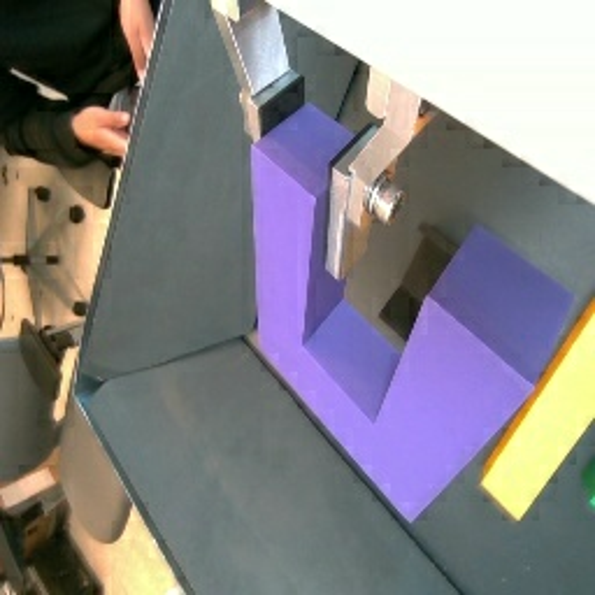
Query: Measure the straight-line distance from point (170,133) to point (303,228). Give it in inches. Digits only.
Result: 13.8
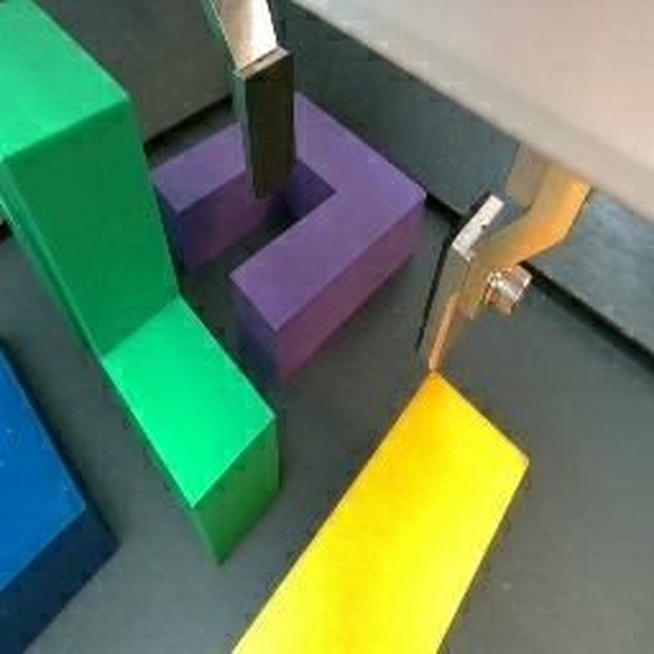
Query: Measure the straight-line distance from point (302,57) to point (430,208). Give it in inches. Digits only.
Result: 5.0
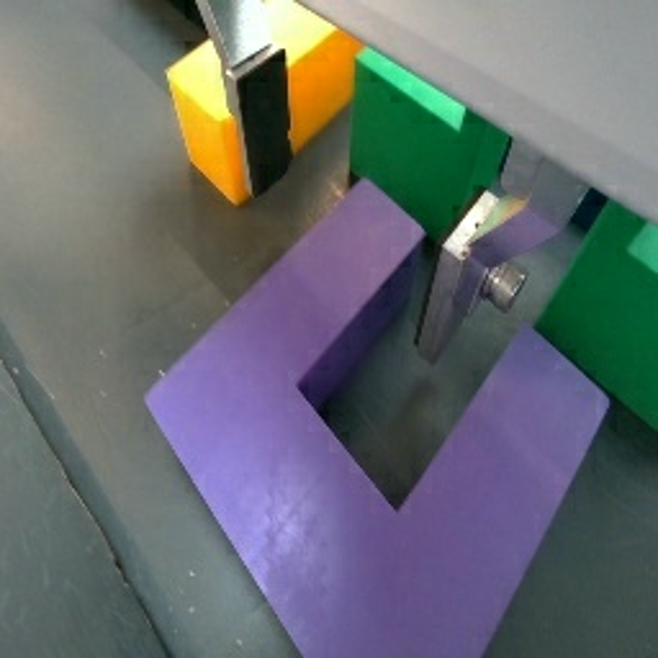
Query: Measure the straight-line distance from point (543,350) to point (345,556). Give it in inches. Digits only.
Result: 3.1
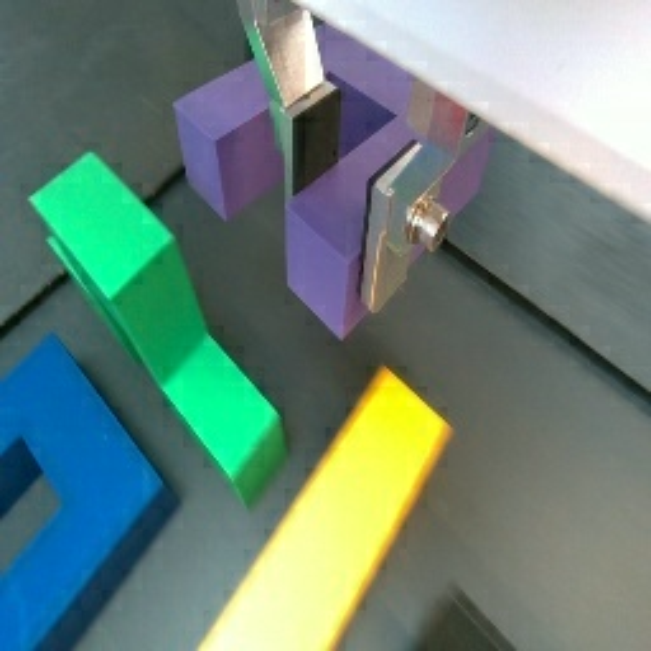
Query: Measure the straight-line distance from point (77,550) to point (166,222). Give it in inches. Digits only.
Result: 7.1
